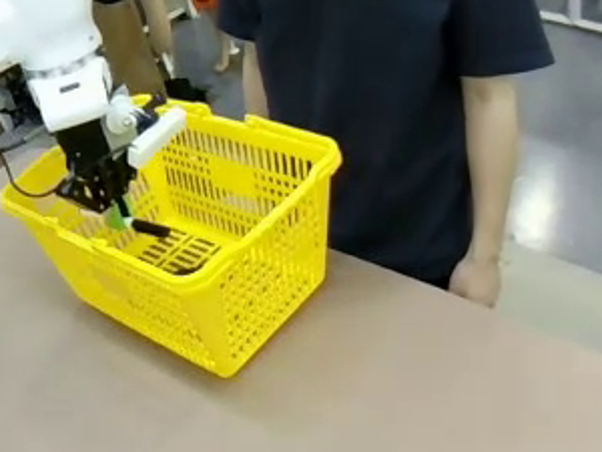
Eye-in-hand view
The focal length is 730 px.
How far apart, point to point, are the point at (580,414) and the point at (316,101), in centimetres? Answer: The distance separating the point at (580,414) and the point at (316,101) is roughly 52.6 centimetres.
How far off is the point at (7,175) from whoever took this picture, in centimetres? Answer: Looking through the camera, the point at (7,175) is about 125.8 centimetres away.
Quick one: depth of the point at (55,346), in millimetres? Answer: Looking through the camera, the point at (55,346) is about 879 millimetres away.
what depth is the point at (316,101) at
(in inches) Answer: The z-distance from the camera to the point at (316,101) is 38.4 inches.
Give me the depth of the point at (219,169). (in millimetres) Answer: In this image, the depth of the point at (219,169) is roughly 920 millimetres.
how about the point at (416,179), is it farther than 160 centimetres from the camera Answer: no
